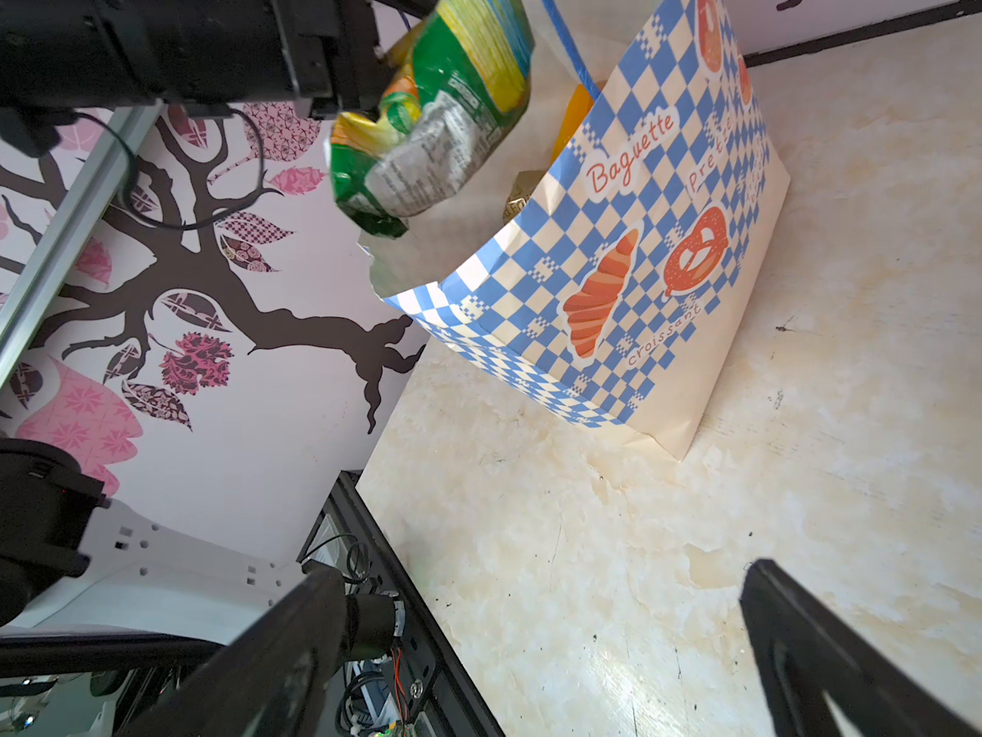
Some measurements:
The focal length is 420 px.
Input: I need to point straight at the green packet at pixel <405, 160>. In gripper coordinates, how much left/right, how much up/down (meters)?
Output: Move the gripper 0.066 meters to the left and 0.072 meters up.
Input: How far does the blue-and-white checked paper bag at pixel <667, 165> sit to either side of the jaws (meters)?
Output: Probably 0.066 meters to the right.
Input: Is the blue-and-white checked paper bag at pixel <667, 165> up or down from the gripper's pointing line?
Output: The gripper should go up.
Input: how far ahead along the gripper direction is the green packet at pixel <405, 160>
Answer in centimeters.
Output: Estimated 16.7 centimeters.
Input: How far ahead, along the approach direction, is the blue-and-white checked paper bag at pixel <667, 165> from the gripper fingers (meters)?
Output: 0.161 meters more.
